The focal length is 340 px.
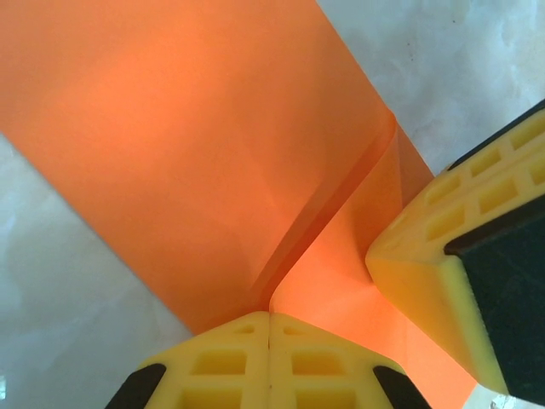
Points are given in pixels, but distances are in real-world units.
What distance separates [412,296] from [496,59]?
0.117m

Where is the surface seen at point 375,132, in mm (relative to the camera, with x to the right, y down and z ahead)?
(37, -25, 114)

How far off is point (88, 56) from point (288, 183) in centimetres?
6.2

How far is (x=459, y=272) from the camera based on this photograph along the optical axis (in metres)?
0.063

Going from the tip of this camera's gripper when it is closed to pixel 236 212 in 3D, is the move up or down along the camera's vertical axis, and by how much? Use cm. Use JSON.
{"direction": "up", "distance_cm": 3.3}

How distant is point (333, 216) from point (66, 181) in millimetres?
74

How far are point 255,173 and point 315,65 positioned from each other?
0.137ft

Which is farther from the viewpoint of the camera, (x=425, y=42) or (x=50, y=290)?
(x=425, y=42)

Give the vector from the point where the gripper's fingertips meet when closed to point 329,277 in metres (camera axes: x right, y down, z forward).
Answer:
(0.018, -0.013, 0.010)

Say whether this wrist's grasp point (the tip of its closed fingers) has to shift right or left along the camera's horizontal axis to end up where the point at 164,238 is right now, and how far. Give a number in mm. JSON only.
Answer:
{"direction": "left", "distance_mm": 28}

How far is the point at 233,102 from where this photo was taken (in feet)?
0.316

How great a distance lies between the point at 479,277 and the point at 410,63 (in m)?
0.090

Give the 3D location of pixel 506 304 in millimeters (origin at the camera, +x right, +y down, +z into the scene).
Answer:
(43, 18, 60)

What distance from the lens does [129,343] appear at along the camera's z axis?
83mm

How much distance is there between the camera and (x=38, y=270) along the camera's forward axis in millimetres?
77

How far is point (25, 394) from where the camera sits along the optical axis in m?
0.075

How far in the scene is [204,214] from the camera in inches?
3.61

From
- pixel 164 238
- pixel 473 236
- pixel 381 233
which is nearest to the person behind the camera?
pixel 473 236

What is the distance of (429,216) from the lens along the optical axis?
91mm

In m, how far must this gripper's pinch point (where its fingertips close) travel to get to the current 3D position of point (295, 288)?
0.014

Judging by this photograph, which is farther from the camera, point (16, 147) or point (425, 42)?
point (425, 42)

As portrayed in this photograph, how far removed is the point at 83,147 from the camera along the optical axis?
0.082 meters

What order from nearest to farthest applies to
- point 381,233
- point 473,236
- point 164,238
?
point 473,236, point 164,238, point 381,233

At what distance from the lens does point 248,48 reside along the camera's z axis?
9.9 cm

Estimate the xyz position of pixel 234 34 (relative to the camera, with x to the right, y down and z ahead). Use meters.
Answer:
(-0.009, -0.051, 0.097)

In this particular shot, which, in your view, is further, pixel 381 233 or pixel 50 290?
pixel 381 233
